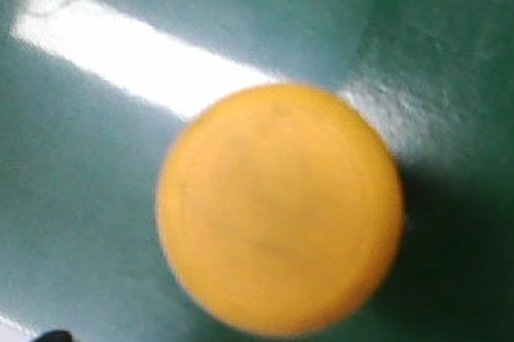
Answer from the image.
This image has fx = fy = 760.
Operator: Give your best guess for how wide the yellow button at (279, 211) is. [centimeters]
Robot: Maybe 3.9 centimeters.
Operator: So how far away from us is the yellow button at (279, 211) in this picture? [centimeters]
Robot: Roughly 11.9 centimeters.
